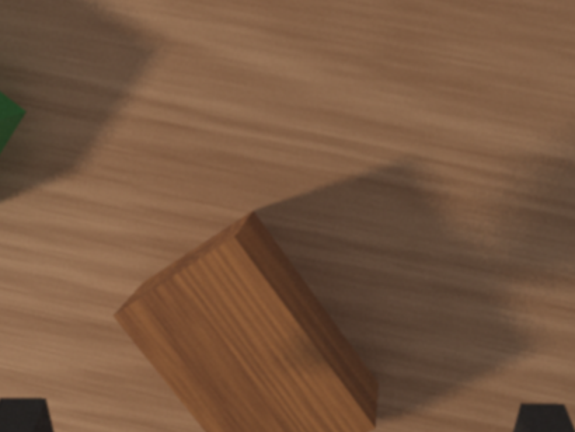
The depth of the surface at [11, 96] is 14.2 cm.
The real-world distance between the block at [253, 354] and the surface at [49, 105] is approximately 6.3 cm.
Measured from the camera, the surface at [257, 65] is 13.3 cm away.
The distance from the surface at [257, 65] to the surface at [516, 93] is 4.8 cm.
